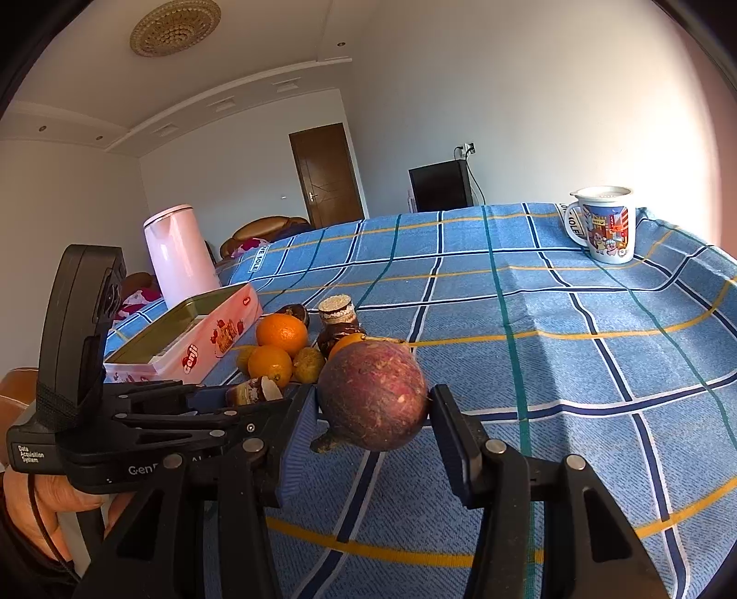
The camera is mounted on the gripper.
<question>please estimate depth for the point at <604, 217>
[cm] Number only.</question>
<answer>25.3</answer>
<question>Measure the straight-line distance from the point at <534, 365> to the point at <247, 218>. [cm] Number only.</question>
<answer>452.9</answer>
<question>Please compute the straight-line distance between the point at <272, 179> and the point at <401, 395>. [cm] Number only.</question>
<answer>455.5</answer>
<question>Quick one: depth of the point at <247, 218> in cm? Number only.</question>
<answer>389.2</answer>
<question>What's the 3D distance the point at <175, 338> to the point at <604, 217> in cm? Number only.</question>
<answer>63.0</answer>
<question>Estimate the camera's range to the point at <534, 365>. [cm] Number only.</question>
<answer>16.1</answer>
